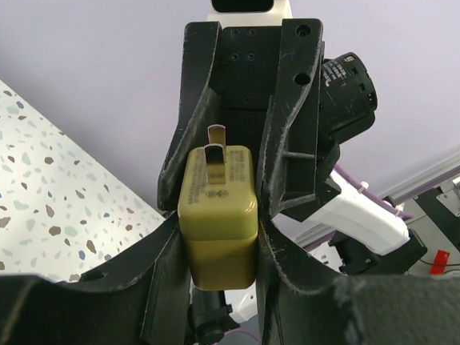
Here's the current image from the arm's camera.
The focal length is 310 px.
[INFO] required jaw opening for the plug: 1.0 inches
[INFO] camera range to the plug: 4.0 inches
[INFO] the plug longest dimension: 2.5 inches
